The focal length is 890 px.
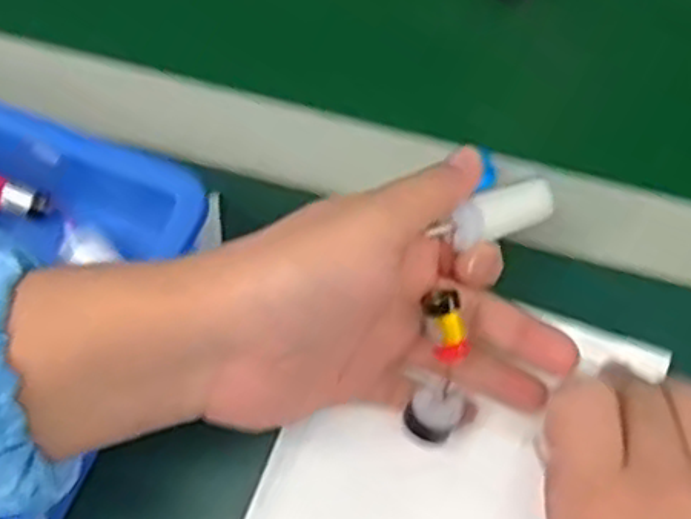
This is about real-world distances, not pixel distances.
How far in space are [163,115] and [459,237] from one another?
0.714 feet

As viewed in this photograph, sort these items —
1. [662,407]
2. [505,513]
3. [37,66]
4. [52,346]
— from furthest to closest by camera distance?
[37,66] → [505,513] → [662,407] → [52,346]

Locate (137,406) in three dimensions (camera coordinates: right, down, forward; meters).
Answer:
(-0.068, 0.048, 0.311)

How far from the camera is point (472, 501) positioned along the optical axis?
36.9 cm

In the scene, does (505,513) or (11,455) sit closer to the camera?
(11,455)

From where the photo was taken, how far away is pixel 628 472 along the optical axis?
0.311 m

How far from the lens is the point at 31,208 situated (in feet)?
1.403

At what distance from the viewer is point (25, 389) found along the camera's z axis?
293mm

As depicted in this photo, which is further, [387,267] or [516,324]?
[516,324]

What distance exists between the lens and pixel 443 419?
0.365m

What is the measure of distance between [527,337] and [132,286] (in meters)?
0.156

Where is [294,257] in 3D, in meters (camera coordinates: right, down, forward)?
(-0.016, -0.001, 0.299)

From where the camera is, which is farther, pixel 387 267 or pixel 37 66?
pixel 37 66

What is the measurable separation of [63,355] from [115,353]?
15mm

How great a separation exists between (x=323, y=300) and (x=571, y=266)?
0.528 feet

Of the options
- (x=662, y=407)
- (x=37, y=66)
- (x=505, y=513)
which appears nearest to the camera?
(x=662, y=407)

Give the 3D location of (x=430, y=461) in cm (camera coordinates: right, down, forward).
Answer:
(3.6, 8.2, 37.3)

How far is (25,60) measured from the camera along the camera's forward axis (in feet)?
1.680

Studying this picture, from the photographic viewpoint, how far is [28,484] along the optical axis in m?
0.302

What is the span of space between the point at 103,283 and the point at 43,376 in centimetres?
3.3

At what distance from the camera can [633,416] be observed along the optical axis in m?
0.326

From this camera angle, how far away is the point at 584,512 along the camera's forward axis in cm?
31.3

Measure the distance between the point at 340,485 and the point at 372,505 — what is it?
0.61 inches
